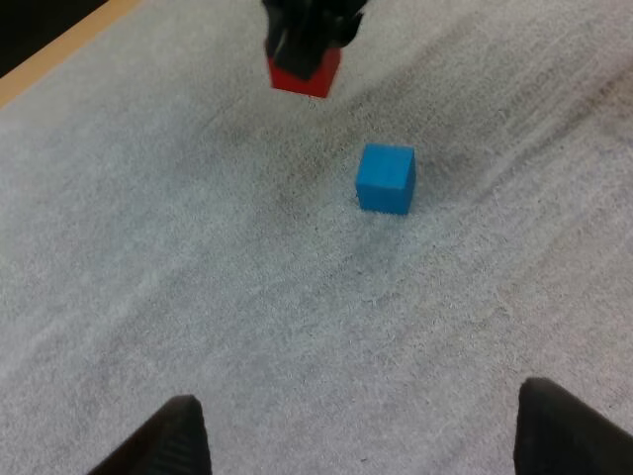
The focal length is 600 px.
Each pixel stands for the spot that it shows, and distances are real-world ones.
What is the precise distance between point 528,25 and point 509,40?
24 millimetres

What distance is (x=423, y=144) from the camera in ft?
1.715

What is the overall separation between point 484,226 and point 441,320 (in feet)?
0.283

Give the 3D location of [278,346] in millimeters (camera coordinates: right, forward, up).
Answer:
(-38, 457, -75)

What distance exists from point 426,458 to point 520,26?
1.314 ft

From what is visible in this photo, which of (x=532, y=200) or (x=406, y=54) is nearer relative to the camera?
(x=532, y=200)

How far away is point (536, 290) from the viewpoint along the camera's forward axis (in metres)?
0.444

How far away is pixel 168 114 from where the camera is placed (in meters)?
0.586

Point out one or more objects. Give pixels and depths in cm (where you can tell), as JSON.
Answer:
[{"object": "red cube", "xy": [315, 85]}, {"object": "blue cube", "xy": [386, 178], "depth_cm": 45.7}]

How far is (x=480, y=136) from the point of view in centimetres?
51.7

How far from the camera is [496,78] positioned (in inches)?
21.36

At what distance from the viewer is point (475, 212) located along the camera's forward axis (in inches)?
19.05

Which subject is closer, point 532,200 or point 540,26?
point 532,200

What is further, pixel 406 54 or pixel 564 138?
pixel 406 54

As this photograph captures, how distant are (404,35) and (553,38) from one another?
0.136 m

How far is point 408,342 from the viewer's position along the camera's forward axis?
1.449ft

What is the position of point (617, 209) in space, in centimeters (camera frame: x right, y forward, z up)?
(22.1, 46.4, 3.0)

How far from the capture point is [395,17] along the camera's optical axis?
59.9 centimetres
